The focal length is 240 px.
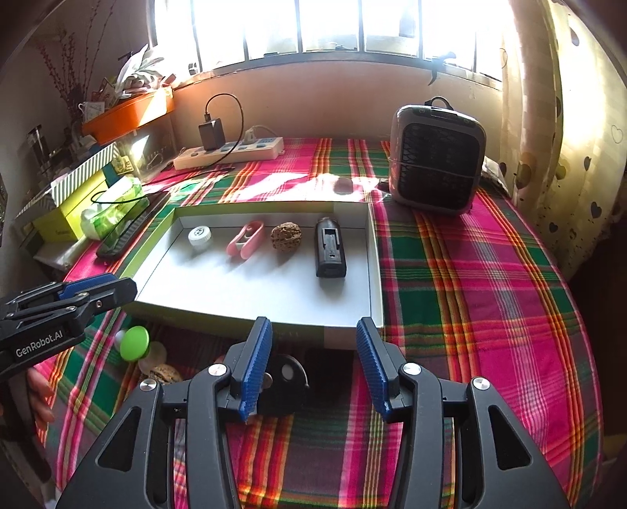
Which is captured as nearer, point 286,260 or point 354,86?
point 286,260

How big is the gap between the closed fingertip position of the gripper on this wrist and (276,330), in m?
0.038

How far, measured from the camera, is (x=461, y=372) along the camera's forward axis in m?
0.146

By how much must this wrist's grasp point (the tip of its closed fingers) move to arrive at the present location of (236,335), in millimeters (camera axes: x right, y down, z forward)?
(-59, 20, 45)

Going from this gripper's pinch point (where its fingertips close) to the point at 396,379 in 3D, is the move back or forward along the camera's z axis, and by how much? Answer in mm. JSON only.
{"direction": "back", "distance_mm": 57}

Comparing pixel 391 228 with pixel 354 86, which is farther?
pixel 354 86

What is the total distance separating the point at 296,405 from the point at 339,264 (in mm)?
121

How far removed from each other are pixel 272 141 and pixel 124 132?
372 mm

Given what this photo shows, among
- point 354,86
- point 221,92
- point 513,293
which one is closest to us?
point 513,293

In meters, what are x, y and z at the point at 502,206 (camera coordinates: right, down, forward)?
(0.320, -0.095, 0.303)

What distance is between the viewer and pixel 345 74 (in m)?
0.421

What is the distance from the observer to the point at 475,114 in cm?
40.0

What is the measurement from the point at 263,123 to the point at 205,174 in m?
0.225

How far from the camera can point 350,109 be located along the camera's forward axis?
479mm

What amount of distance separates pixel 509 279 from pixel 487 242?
2.42 inches

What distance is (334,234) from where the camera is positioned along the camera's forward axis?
231 mm

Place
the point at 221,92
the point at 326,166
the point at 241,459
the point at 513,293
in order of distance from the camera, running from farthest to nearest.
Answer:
the point at 221,92, the point at 326,166, the point at 513,293, the point at 241,459

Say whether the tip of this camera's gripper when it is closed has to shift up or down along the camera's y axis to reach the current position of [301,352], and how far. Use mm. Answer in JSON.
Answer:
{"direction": "down", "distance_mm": 31}

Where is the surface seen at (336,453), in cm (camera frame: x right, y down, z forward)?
(1.6, 12.3, 11.9)

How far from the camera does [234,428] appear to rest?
0.435ft

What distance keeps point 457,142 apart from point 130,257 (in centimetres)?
43.7

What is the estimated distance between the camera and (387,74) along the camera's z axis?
1.313 feet

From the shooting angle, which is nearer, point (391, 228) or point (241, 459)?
point (241, 459)

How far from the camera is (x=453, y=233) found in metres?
0.257

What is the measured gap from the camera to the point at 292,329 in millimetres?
155

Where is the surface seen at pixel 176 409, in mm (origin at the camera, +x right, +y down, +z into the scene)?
(-46, 50, 62)

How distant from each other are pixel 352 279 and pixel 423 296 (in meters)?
0.067
